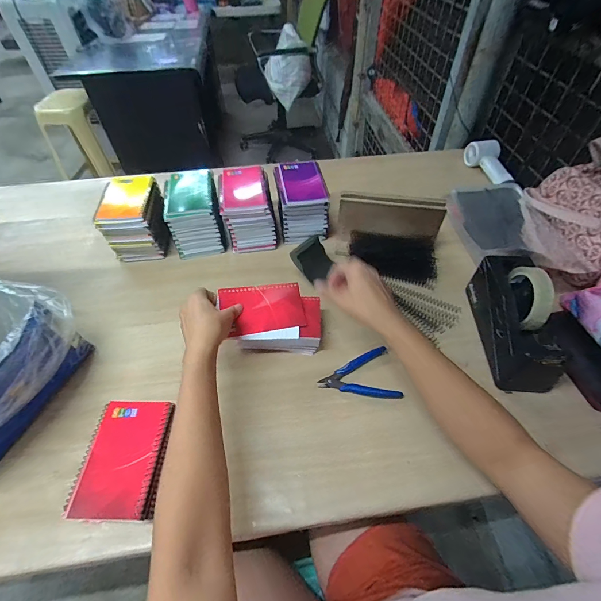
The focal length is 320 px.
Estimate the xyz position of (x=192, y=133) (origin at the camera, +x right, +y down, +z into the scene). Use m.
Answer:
(-0.761, -1.177, 2.268)

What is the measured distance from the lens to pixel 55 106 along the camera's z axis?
2105 millimetres

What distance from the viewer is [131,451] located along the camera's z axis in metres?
0.409

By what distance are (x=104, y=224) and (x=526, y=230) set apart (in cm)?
86.6

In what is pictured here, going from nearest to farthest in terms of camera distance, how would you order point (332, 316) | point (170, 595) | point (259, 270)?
1. point (170, 595)
2. point (332, 316)
3. point (259, 270)

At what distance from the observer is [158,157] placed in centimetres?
239.2

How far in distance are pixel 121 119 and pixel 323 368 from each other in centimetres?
247.5

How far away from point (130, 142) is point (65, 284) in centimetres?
211.1

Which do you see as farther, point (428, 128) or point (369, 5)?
point (369, 5)

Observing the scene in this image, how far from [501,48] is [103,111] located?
231.4 cm

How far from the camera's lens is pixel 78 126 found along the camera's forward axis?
218.4cm

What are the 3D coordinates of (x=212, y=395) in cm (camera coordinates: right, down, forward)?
(-10.6, 11.5, 39.2)

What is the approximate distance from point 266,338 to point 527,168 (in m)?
0.857

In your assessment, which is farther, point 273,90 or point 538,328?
point 273,90

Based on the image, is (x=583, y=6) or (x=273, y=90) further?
(x=273, y=90)

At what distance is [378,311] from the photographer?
0.431 m

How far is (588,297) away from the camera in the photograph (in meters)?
0.564

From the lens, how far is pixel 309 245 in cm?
63.2

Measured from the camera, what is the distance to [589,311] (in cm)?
56.5

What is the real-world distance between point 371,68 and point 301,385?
1943mm

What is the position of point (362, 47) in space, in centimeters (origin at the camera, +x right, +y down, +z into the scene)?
(35.1, -142.5, 181.7)

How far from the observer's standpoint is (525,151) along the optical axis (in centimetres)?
86.0

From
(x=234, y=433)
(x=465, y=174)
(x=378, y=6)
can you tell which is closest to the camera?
(x=234, y=433)
